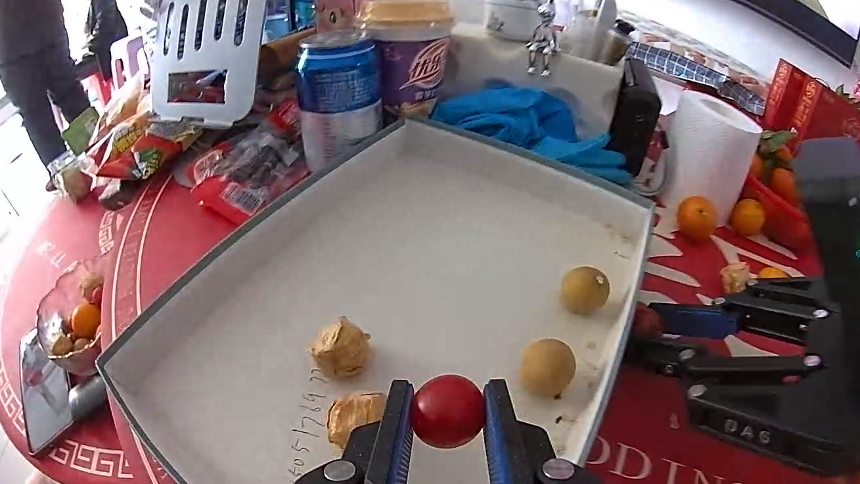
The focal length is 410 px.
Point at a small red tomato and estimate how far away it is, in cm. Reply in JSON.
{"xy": [447, 412], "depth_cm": 10.8}
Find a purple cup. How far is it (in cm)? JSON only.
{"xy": [414, 67], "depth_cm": 27.6}
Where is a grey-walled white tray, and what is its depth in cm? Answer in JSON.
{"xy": [391, 212], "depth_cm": 27.3}
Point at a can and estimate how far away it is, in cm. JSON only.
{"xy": [338, 100], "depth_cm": 25.1}
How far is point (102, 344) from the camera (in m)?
0.188
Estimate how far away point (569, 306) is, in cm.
22.4
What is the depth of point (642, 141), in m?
0.305
